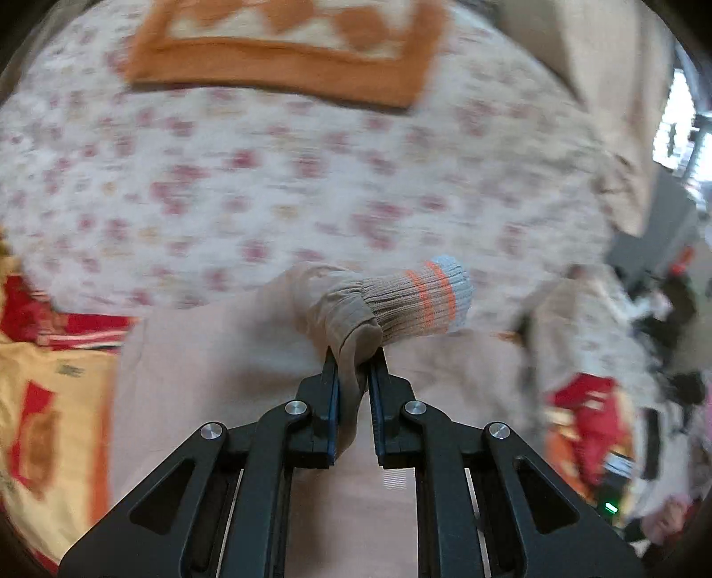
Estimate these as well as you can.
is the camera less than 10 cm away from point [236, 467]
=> yes
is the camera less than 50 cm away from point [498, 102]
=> yes
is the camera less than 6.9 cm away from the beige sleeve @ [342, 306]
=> no
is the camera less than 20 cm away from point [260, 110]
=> no
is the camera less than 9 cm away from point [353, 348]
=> no
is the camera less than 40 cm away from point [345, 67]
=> yes
